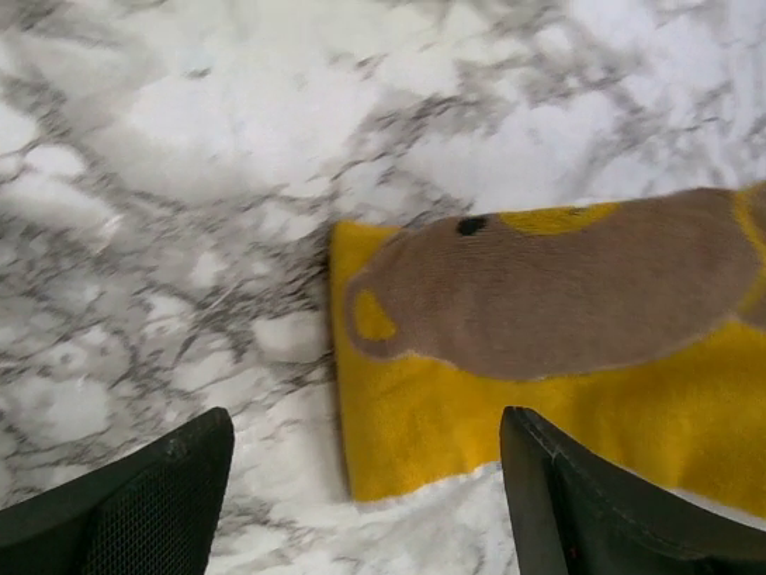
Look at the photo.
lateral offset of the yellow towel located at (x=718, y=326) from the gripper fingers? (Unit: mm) 114 right
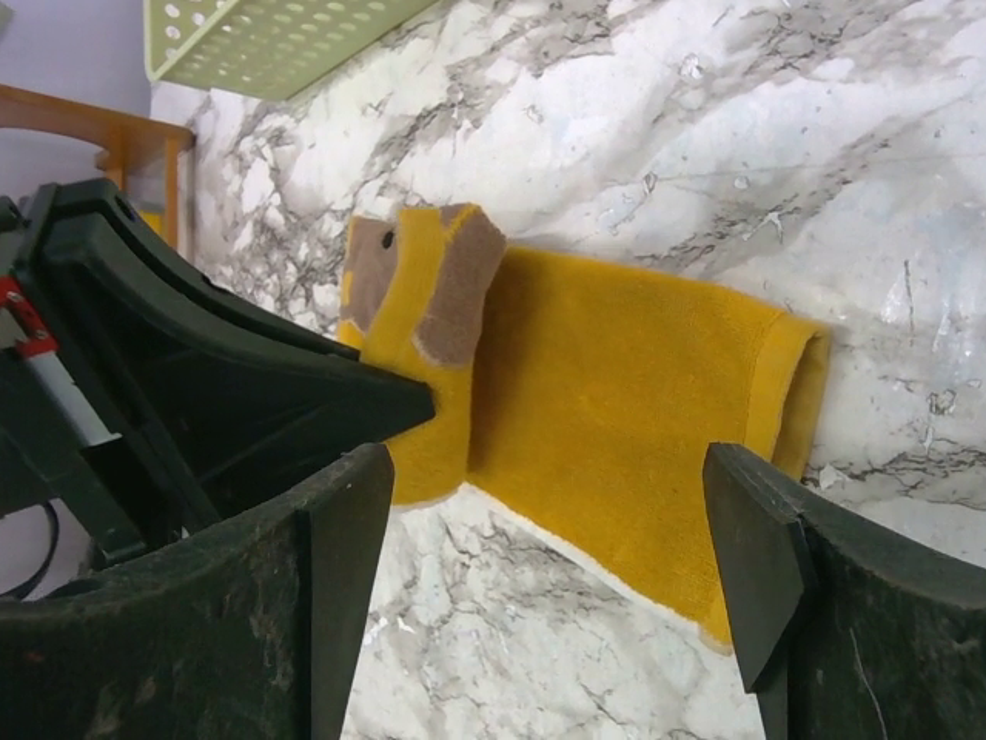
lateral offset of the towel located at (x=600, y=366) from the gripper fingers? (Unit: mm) 16 right
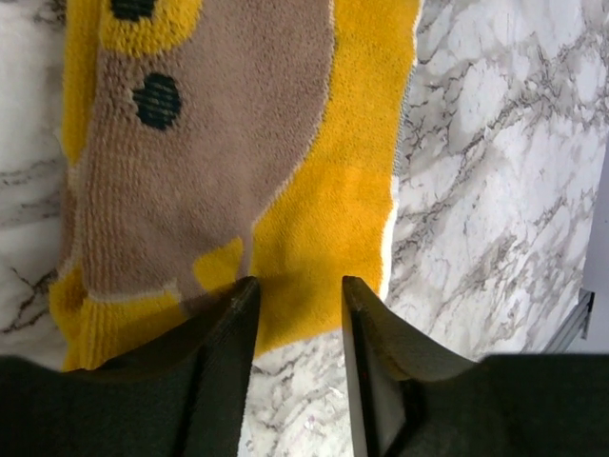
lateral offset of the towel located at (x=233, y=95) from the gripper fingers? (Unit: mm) 16 left
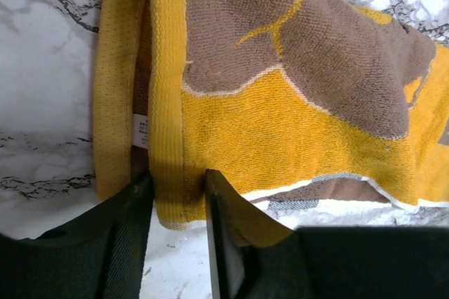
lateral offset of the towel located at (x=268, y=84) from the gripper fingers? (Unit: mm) 46 right
